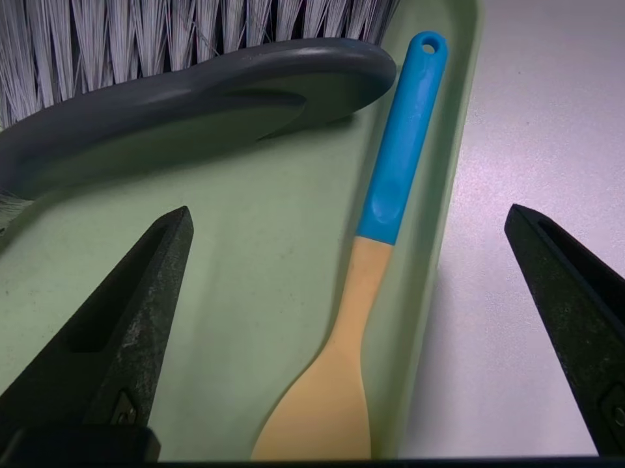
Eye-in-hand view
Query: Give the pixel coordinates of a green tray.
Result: (x=226, y=260)
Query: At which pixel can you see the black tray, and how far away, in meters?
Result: I'd need a view that shows the black tray, and this one doesn't.
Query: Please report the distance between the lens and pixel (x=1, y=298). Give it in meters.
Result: About 0.158 meters.
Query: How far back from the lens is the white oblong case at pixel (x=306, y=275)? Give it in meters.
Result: This image doesn't seem to have a white oblong case in it.
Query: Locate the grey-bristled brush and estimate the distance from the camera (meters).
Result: (x=181, y=104), 0.123 meters
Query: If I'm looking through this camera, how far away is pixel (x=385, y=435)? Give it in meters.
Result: I'd estimate 0.150 meters.
